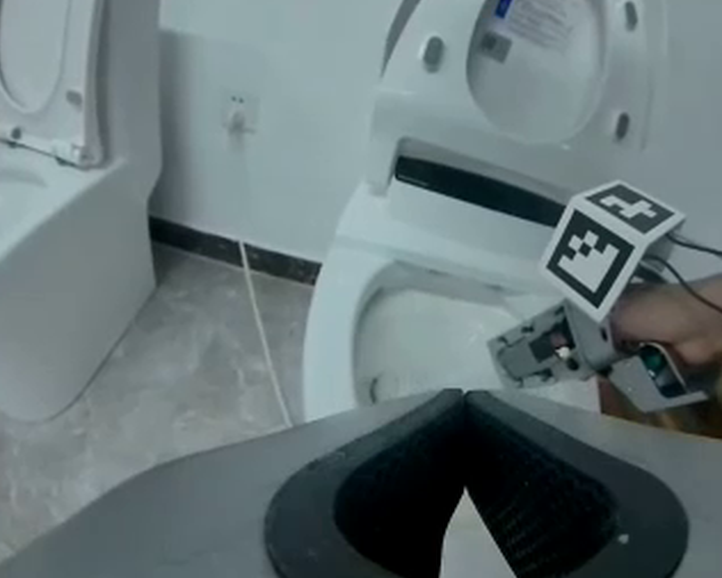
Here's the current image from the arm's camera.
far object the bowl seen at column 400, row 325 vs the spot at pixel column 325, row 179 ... the spot at pixel column 325, row 179
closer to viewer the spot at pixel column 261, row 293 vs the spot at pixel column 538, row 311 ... the spot at pixel column 538, row 311
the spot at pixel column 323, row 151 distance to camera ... 27.7 inches
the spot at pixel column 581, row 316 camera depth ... 8.2 inches
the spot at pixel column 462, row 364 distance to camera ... 23.5 inches
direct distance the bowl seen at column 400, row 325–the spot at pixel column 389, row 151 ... 11.3 inches
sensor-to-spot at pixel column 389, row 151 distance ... 17.9 inches
